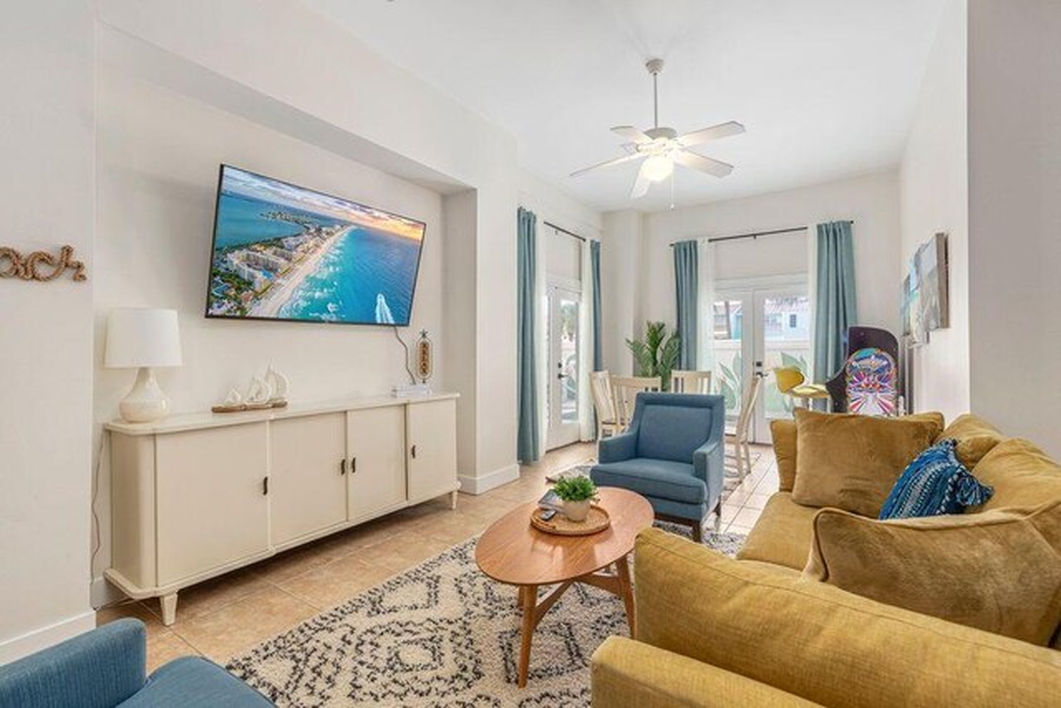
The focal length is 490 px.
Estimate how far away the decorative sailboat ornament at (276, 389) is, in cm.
297.7
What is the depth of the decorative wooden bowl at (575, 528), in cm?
211.9
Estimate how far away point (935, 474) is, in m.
1.43
